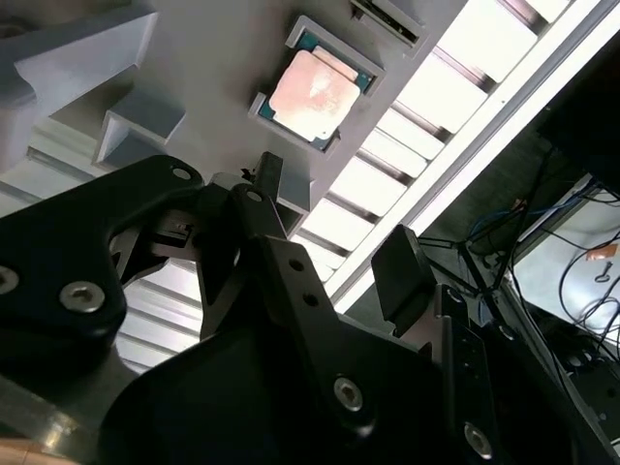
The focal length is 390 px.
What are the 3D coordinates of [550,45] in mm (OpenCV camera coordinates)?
(144, -110, 226)

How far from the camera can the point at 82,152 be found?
26.3cm

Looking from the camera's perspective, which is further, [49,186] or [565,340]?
[565,340]

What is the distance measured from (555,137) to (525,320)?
0.522 meters

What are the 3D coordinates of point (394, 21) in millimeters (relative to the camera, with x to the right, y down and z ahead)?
(44, -106, 194)

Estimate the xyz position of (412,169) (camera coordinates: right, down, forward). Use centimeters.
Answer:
(7.4, -4.4, 27.4)

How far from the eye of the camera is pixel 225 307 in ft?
0.320

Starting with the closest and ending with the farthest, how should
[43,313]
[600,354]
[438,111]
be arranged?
[43,313] < [438,111] < [600,354]

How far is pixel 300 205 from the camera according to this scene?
0.240 m

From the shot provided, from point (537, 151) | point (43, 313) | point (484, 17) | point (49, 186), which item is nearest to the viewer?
point (43, 313)

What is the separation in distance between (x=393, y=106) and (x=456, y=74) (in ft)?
0.137

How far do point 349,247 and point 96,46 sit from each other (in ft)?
0.716

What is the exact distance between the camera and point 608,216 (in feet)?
3.754

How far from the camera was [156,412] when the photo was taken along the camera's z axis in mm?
54

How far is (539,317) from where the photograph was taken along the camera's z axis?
153.0 cm

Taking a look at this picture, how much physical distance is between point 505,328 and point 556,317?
1745mm

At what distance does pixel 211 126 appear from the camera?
24.8cm

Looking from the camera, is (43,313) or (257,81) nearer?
(43,313)

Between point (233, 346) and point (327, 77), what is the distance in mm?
183

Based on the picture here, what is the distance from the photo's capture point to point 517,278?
1296mm

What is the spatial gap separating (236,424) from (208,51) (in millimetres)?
216

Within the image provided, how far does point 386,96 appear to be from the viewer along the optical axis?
23.6cm

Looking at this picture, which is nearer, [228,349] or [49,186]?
[228,349]
